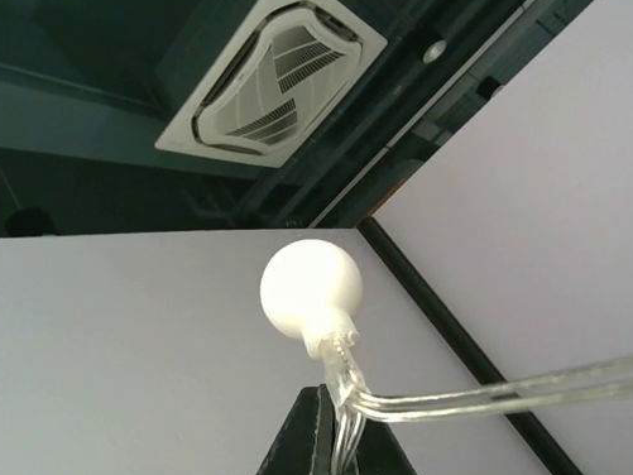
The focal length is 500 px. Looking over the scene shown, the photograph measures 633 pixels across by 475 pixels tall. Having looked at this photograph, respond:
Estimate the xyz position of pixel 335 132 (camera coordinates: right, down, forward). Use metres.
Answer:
(0.126, -0.692, 3.242)

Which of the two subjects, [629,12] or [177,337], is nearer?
[177,337]

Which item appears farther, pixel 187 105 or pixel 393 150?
pixel 393 150

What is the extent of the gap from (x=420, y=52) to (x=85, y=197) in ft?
6.16

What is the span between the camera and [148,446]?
1.088ft

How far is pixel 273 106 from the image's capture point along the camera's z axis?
237.7 cm

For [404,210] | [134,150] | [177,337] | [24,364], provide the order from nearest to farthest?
1. [24,364]
2. [177,337]
3. [404,210]
4. [134,150]

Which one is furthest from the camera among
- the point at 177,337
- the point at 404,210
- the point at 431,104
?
the point at 431,104

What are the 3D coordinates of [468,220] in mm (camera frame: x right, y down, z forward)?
(243, -27, 787)

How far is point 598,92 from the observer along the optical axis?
687 mm

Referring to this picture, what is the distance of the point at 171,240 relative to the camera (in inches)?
19.63

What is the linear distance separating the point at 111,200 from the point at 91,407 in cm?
235.2

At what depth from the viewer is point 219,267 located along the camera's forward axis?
0.52 meters

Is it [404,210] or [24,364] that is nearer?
[24,364]

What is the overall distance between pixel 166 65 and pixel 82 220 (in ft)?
2.61

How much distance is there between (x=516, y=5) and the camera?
2602 mm

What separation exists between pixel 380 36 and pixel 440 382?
2.11m

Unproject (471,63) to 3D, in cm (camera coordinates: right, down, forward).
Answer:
(93.1, -104.0, 291.5)

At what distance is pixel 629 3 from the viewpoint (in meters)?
0.66

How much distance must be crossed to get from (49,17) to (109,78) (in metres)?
0.34

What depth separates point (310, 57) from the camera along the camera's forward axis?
2.24 meters

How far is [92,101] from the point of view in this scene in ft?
6.87

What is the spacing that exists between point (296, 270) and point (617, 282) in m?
0.71
